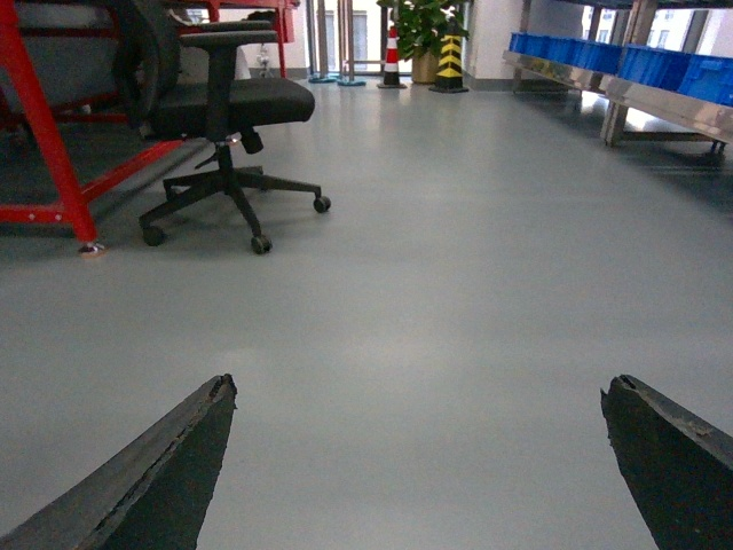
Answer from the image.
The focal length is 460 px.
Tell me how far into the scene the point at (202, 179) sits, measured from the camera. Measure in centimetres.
166.9 centimetres.

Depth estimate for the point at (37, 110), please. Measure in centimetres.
119.3 centimetres.

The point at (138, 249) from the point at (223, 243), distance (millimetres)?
267 millimetres.

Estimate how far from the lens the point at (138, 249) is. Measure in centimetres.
145.8 centimetres.

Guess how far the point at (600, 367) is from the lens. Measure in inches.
38.5 inches.

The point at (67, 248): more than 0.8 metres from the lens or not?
Yes.

